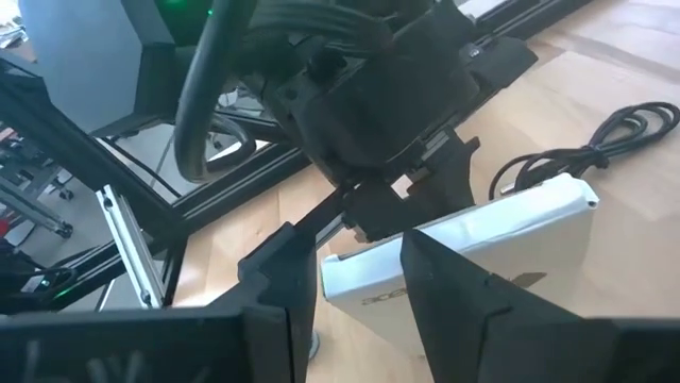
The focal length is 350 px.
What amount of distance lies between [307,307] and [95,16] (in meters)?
0.111

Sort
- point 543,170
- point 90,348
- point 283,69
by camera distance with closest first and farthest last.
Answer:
point 90,348
point 283,69
point 543,170

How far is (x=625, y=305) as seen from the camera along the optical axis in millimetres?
168

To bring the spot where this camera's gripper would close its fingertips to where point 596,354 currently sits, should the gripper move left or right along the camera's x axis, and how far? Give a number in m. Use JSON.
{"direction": "right", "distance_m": 0.020}

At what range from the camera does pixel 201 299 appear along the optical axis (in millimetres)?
336

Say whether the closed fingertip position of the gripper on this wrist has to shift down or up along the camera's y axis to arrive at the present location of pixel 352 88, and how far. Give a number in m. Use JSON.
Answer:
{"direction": "up", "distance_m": 0.052}

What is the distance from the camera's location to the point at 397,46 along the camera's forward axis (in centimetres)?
10.9

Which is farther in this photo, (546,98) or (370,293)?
(546,98)

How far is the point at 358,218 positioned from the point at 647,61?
0.929 feet

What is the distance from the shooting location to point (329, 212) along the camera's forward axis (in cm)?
15.9

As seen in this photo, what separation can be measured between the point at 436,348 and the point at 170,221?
40.9cm

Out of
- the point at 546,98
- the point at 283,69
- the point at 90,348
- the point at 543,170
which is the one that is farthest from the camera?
the point at 546,98

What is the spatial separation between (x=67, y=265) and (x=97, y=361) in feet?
1.905

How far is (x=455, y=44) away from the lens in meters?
0.112

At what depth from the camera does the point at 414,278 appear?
9.5 centimetres

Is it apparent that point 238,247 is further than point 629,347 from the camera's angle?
Yes

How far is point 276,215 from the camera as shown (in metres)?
0.372

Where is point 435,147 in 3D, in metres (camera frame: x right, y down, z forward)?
(0.044, -0.021, 0.161)

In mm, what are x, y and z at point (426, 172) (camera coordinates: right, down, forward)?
(42, -10, 166)

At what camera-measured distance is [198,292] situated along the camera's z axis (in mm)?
347

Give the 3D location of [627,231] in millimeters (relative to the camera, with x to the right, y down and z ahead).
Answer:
(161, 21, 191)

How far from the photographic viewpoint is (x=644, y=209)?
0.194m

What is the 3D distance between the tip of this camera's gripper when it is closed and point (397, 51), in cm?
6.4

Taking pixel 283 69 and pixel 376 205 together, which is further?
pixel 376 205

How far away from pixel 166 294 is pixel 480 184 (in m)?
0.331

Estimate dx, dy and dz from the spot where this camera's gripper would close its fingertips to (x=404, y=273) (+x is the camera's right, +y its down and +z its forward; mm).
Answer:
(9, 6, -4)

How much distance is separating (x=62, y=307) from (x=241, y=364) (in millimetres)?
572
